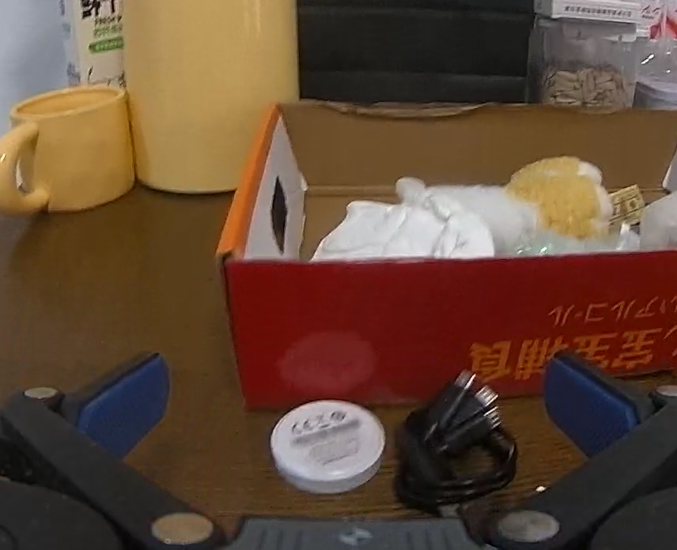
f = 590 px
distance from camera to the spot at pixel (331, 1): 51 cm
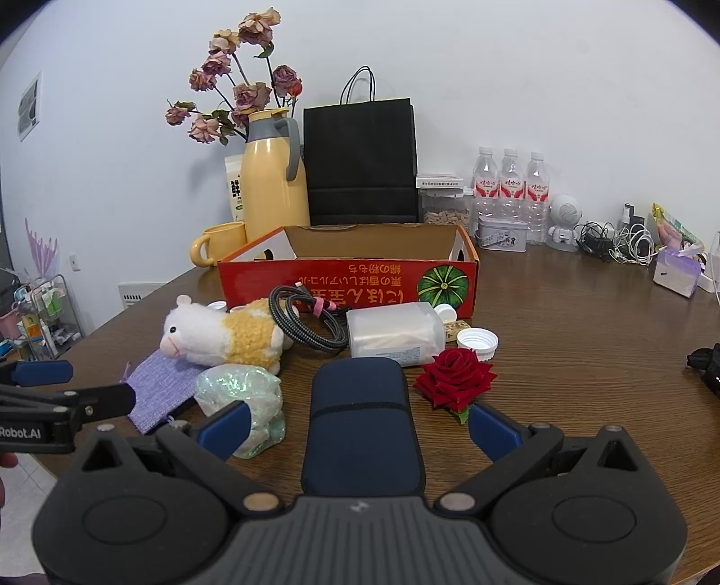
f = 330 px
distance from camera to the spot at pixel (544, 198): 64 cm
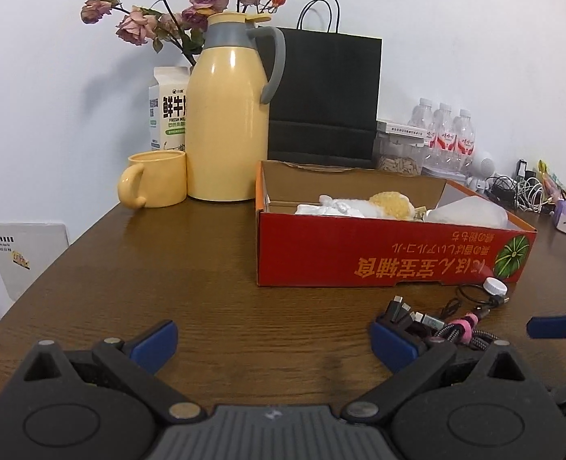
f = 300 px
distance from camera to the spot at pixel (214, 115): 42 cm
